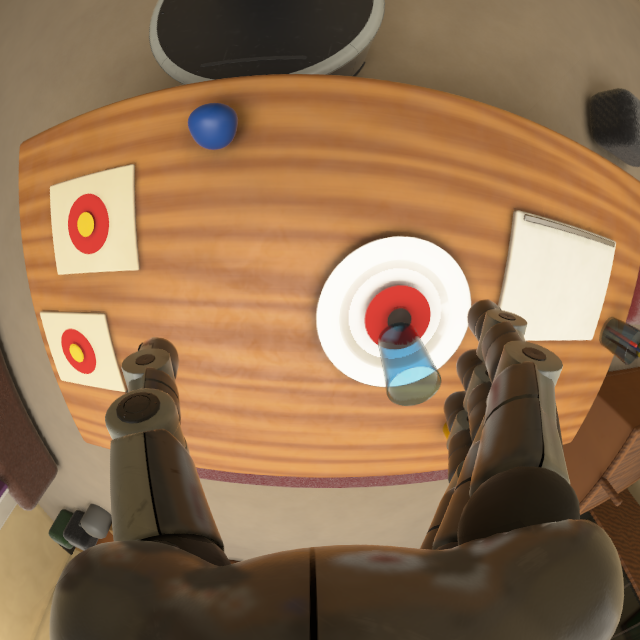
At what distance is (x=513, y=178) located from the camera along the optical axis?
0.384 metres

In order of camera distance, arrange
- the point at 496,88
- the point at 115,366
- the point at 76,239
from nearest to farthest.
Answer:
the point at 76,239
the point at 115,366
the point at 496,88

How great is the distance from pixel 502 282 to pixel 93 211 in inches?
28.67

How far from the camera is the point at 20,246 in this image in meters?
0.823

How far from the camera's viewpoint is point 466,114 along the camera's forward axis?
347 millimetres

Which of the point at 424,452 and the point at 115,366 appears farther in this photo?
the point at 424,452

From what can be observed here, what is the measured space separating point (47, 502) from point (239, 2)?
398.8 centimetres

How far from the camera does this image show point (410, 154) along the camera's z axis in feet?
1.239

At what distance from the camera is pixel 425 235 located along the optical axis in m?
0.425

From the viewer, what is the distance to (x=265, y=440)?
576mm

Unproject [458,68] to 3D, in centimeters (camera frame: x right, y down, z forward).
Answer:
(45.8, -83.2, 65.1)

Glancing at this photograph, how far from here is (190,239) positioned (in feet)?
1.380

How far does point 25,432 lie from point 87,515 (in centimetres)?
89.3

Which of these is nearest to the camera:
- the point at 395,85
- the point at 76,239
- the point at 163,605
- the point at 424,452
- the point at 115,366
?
the point at 163,605

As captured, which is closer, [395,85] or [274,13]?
[395,85]

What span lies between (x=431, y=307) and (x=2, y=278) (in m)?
1.856

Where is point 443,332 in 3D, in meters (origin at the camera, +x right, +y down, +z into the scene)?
(0.210, 0.021, 0.473)

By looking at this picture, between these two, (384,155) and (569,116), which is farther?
(569,116)

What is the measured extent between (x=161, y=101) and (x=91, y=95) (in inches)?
32.41

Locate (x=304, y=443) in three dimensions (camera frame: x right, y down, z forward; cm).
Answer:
(-3.2, 25.7, 58.0)

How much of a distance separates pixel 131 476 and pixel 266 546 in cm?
221.2

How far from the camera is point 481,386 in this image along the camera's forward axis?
0.122m

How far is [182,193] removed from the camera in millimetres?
393
